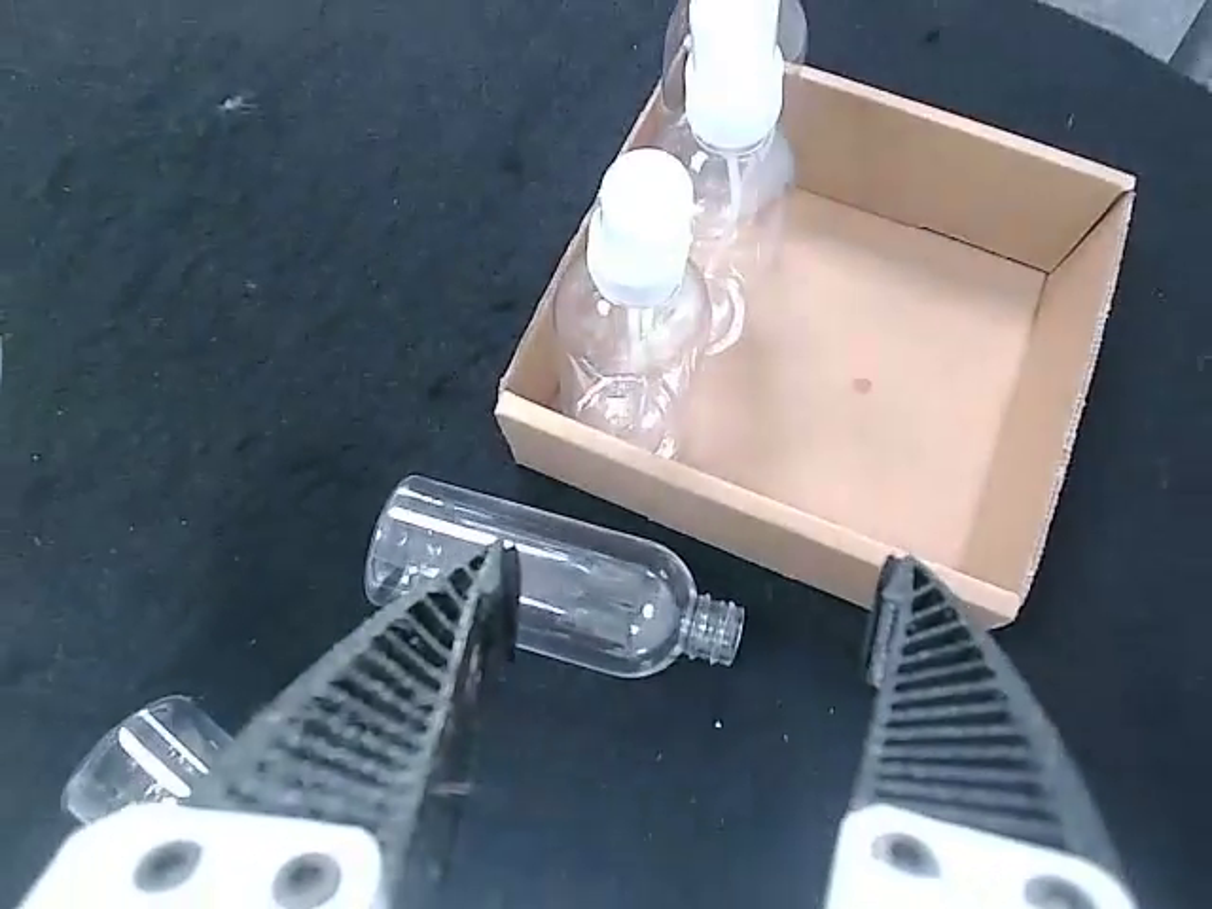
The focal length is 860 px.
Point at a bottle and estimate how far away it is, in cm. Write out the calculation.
Location: (552, 597)
Edge pixels: (374, 532), (739, 640)
Size in pixels = sqrt((739 - 374)**2 + (640 - 532)**2) = 381 px
True size ~ 11.4 cm
Depth = focal length * true size / size in pixels = 860 * 11.4 / 381 = 25.7 cm
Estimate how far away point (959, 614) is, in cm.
11.2
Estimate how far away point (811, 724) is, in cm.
26.4
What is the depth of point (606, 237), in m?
0.190
